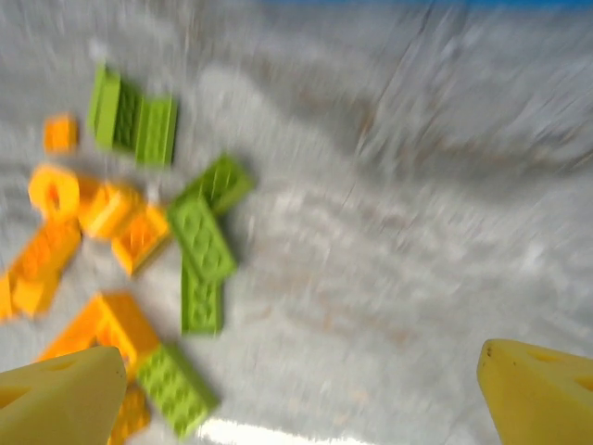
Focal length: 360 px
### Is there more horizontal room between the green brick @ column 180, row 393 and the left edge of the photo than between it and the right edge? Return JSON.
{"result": "no"}

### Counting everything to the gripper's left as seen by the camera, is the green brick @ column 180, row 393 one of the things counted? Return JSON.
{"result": "yes"}

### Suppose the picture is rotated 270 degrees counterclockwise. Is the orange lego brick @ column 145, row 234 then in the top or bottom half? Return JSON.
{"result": "top"}

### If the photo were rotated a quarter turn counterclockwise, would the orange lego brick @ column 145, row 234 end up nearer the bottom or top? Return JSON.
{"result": "bottom"}

